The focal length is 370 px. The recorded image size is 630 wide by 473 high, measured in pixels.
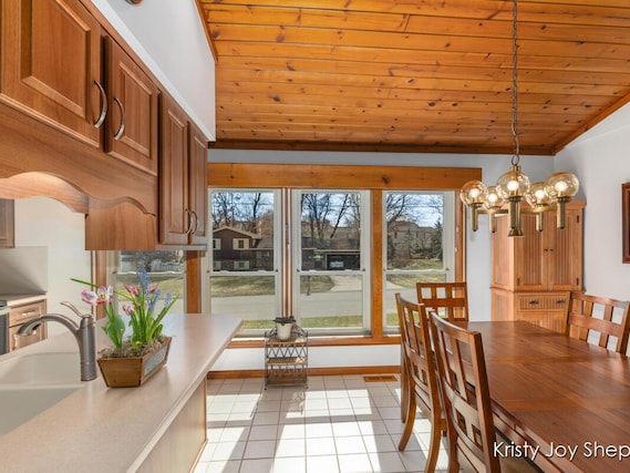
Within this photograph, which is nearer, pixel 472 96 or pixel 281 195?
pixel 472 96

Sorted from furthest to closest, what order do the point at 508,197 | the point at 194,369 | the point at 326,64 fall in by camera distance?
the point at 326,64, the point at 508,197, the point at 194,369

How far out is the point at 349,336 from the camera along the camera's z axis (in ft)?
13.3

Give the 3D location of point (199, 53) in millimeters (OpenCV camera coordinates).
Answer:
(-681, -1082, 2197)

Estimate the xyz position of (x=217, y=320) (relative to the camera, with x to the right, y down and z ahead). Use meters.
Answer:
(-0.62, 0.54, 2.36)

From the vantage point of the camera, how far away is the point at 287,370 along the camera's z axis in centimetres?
364

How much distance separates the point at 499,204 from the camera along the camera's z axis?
7.33 ft

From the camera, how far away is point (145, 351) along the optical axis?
4.38 feet

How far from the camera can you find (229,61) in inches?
106

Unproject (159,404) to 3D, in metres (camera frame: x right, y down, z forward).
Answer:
(-0.48, 0.52, 1.15)

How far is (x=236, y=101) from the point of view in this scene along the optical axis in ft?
10.3

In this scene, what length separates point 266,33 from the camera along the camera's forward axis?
2.49 m

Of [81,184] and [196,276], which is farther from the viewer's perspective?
[196,276]

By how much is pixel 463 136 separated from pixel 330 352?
2.60 meters

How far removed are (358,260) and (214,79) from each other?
7.70 ft

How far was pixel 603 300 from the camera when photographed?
2184 mm

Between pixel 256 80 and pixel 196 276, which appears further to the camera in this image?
pixel 196 276

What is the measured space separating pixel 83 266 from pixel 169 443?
1818 millimetres

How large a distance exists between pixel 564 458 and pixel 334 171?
3.07 m

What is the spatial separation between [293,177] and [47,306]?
2421 millimetres

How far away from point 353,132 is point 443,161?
1.07 meters

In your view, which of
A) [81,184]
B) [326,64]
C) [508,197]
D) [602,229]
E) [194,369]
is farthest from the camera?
[602,229]

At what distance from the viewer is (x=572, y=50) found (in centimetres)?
263
